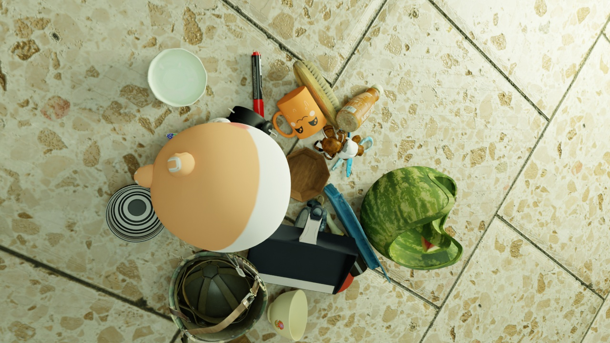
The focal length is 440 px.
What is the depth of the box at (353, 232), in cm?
105.2
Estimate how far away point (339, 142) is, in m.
1.02
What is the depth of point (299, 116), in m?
0.97
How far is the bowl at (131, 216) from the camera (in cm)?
90.9
